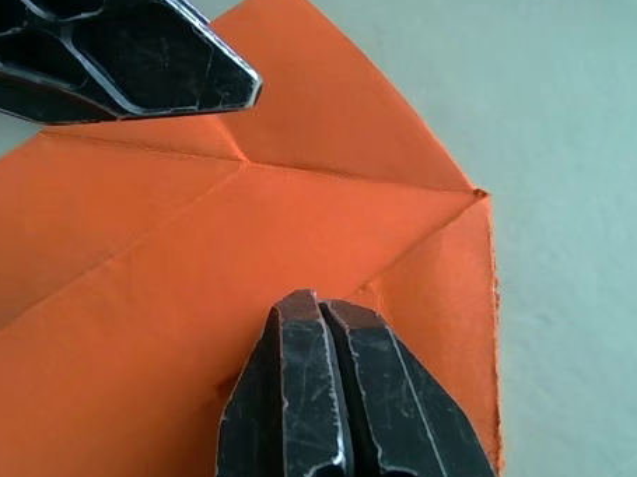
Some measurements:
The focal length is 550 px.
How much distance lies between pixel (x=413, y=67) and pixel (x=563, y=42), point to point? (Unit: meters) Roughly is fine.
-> 0.04 m.
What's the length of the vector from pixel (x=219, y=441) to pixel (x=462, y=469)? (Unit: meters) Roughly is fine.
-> 0.03 m.
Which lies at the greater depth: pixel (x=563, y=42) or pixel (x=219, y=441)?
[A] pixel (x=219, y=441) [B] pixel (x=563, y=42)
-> B
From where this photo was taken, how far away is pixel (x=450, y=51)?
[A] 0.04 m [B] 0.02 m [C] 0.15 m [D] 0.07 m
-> C
